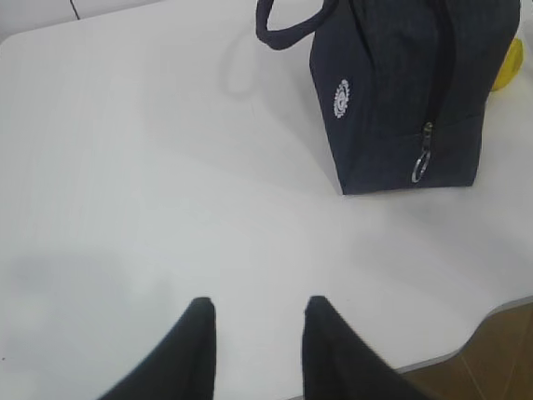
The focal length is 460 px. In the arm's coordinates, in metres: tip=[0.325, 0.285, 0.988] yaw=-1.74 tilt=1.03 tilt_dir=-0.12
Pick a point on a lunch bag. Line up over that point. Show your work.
Lunch bag: at (403, 70)
Spot straight below the gripper: below the picture
Offset right in the picture ≈ 0.102 m
Offset up in the picture ≈ 0.251 m
Picture right, in the arm's axes = (cos(yaw), sin(yaw)) = (cos(-1.74), sin(-1.74)) = (-0.168, -0.986)
Picture up, in the arm's axes = (-sin(yaw), cos(yaw)) = (0.986, -0.168)
Move = offset right × picture right + offset up × picture up = 0.102 × (-0.168, -0.986) + 0.251 × (0.986, -0.168) = (0.230, -0.143) m
Goal = tip + move = (0.325, 0.285) + (0.230, -0.143) = (0.555, 0.142) m
Length of the move = √(0.230² + (-0.143)²) = 0.271 m
Lined up before moving (within 0.02 m)? 0.271 ≥ 0.02, so no
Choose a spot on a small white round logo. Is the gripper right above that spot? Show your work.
Small white round logo: at (344, 92)
Spot straight below the gripper: below the picture
Offset right in the picture ≈ 0.068 m
Offset up in the picture ≈ 0.297 m
Picture right, in the arm's axes = (cos(yaw), sin(yaw)) = (cos(-1.74), sin(-1.74)) = (-0.168, -0.986)
Picture up, in the arm's axes = (-sin(yaw), cos(yaw)) = (0.986, -0.168)
Move = offset right × picture right + offset up × picture up = 0.068 × (-0.168, -0.986) + 0.297 × (0.986, -0.168) = (0.281, -0.117) m
Goal = tip + move = (0.325, 0.285) + (0.281, -0.117) = (0.606, 0.168) m
Length of the move = √(0.281² + (-0.117)²) = 0.304 m
Lined up (within 0.02 m)? 0.304 ≥ 0.02, so no
